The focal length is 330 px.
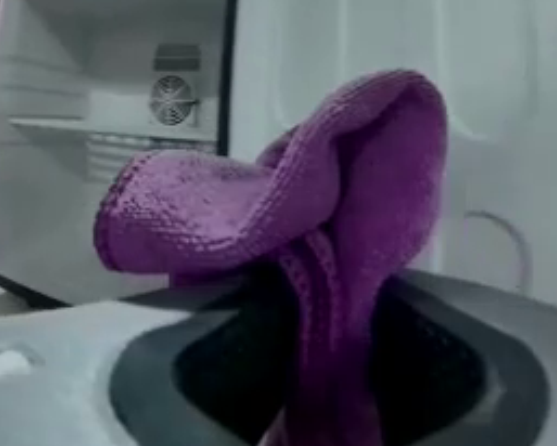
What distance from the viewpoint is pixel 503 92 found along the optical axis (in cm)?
10.0

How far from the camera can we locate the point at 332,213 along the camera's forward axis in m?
0.098

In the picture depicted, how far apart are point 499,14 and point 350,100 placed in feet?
0.256

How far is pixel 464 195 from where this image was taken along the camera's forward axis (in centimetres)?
12.4

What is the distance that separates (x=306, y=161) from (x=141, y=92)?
0.504m

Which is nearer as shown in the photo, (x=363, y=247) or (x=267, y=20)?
(x=363, y=247)

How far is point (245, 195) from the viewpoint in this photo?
0.304 feet

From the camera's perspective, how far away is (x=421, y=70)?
12.4cm

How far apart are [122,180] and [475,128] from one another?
0.127 m

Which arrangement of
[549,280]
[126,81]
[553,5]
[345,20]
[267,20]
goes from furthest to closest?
[126,81] → [267,20] → [345,20] → [549,280] → [553,5]

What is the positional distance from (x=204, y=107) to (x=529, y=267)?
45.7cm

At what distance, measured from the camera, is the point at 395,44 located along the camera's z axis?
0.426 ft

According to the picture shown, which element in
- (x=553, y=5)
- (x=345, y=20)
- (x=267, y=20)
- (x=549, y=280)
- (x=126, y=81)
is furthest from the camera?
(x=126, y=81)

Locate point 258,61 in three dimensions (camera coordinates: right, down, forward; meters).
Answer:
(-0.016, -0.107, 0.202)

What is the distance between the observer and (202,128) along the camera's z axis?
478 millimetres

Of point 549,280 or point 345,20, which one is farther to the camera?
point 345,20

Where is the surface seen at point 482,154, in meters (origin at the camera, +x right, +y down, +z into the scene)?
(0.081, -0.023, 0.113)

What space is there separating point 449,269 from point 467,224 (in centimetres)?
2.3

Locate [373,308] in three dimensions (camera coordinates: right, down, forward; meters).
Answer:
(0.029, 0.028, 0.103)

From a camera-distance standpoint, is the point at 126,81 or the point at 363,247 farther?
the point at 126,81

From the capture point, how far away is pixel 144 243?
3.48 inches

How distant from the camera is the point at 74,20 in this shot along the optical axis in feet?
1.386

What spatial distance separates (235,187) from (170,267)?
1.10 inches
